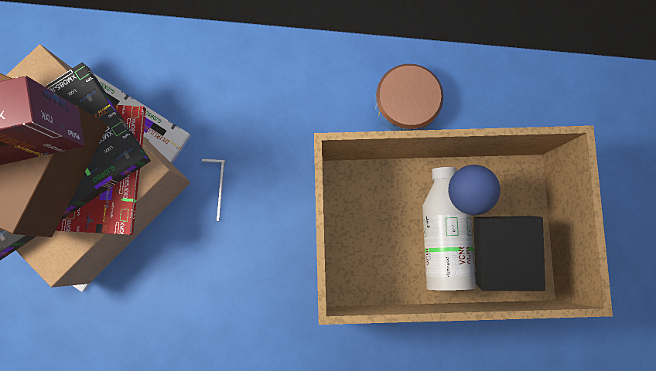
(1) Between the can located at (408, 97) and the ball located at (474, 189), what's closest to the camera?
Solution: ball
(2) What is the distance between the bottle located at (447, 238) and the ball located at (474, 189), measured point to point? In centimetres, please. Digits only.
Solution: 7.3
(3) Point (635, 73) to the hex key located at (220, 183), how far? In centimetres, please. Digits only.
Solution: 56.4
(4) How far does the bottle located at (447, 238) lie from the point of view of this shot? In centimetres, please. Digits only.
Solution: 61.1
(5) How far apart are point (24, 66) and the can located at (408, 97) in real space, point to point? In centimetres, please. Digits only.
Solution: 44.8
(6) Can you tell me which is farther away, point (597, 248) or point (425, 362)?
Solution: point (425, 362)
(7) What distance is there between point (649, 322) and point (38, 217)? In centimetres, please. Digits only.
Solution: 70.3
(8) Which sits further from the lens, point (38, 217) or the hex key located at (220, 183)?
Solution: hex key located at (220, 183)
